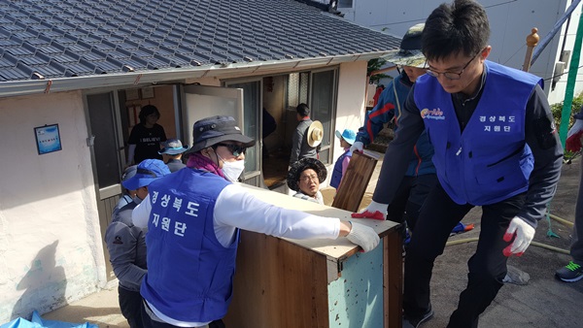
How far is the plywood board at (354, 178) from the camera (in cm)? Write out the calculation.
Edge pixels: (365, 154), (343, 209)
Real size ≈ 38.7 cm
Size in pixels = √((365 - 343)² + (209 - 154)²) = 59 px
Focal length ≈ 430 px
Distance = focal length × real size / size in pixels = 430 × 38.7 / 59 = 282.1 cm
